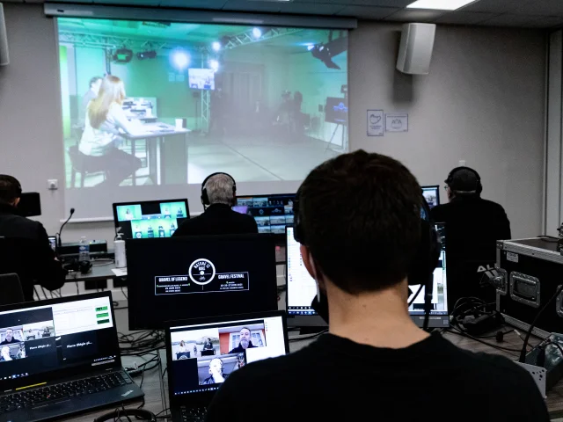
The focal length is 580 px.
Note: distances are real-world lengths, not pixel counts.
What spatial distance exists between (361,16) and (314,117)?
110cm

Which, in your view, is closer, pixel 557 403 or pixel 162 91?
pixel 557 403

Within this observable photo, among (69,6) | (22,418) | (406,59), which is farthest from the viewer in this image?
(406,59)

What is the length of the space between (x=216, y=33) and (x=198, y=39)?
19 centimetres

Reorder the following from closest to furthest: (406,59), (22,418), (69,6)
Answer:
(22,418) < (69,6) < (406,59)

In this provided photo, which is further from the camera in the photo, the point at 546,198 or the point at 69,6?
the point at 546,198

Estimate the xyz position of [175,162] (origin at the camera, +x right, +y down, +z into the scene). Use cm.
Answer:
(-103, -47, 563)

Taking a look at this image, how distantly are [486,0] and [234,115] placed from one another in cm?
255

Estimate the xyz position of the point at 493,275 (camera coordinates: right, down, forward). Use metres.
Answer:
(0.86, 0.26, 2.35)

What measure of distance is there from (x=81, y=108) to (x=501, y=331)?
4.23m

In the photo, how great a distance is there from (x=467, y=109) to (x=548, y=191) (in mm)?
1418

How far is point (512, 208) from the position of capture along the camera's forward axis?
22.2 feet

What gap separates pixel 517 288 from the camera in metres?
2.26

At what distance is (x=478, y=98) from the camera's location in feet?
21.3

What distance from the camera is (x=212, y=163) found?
573 cm

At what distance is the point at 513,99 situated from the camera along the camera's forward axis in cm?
666

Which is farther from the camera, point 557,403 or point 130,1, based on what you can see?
point 130,1

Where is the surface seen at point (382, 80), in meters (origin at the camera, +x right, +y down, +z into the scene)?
(1.06, -1.38, 6.12)

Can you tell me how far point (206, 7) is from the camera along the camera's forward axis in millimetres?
5375

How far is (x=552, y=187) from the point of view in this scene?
6.71m

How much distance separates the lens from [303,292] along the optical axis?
212cm

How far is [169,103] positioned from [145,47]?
1.80 ft

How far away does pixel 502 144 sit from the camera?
6680mm
